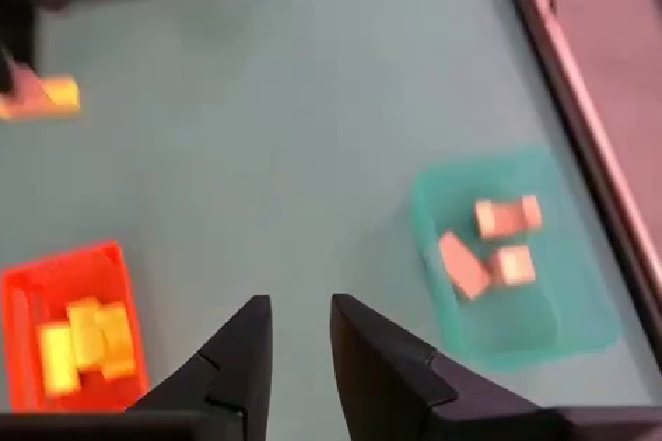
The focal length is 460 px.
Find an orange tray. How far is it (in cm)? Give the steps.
Pixel: (81, 273)
Edges: (5, 341), (138, 323)
Apparent span = √((138 - 5)² + (341 - 323)²) = 134 px
Real span ≈ 11.6 cm
Depth = focal length × real span / apparent span = 460 × 11.6 / 134 = 39.8 cm
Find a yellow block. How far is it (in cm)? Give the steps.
Pixel: (56, 352)
Edges: (55, 323), (63, 394)
Apparent span = √((63 - 55)² + (394 - 323)²) = 71 px
Real span ≈ 6.4 cm
Depth = focal length × real span / apparent span = 460 × 6.4 / 71 = 41.5 cm
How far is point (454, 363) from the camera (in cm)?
7.2
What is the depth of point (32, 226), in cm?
48.3
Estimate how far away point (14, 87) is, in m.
0.368
